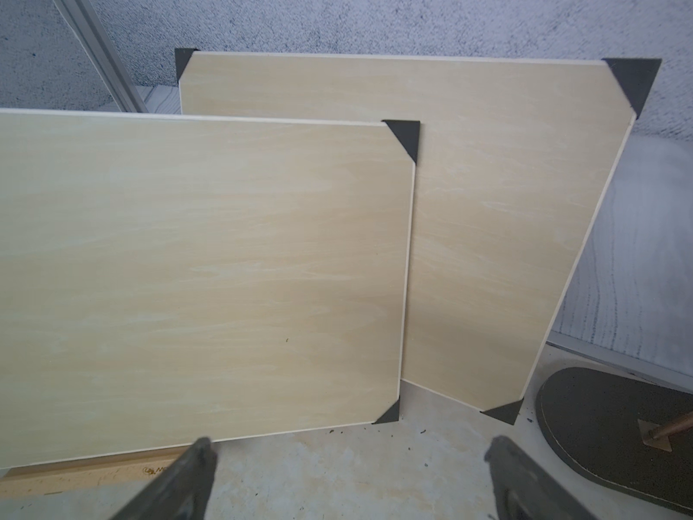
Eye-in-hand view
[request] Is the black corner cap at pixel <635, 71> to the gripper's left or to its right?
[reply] Right.
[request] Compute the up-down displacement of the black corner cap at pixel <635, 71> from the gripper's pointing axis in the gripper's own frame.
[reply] 11.4 cm up.
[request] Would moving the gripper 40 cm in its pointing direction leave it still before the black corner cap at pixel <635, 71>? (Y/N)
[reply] N.
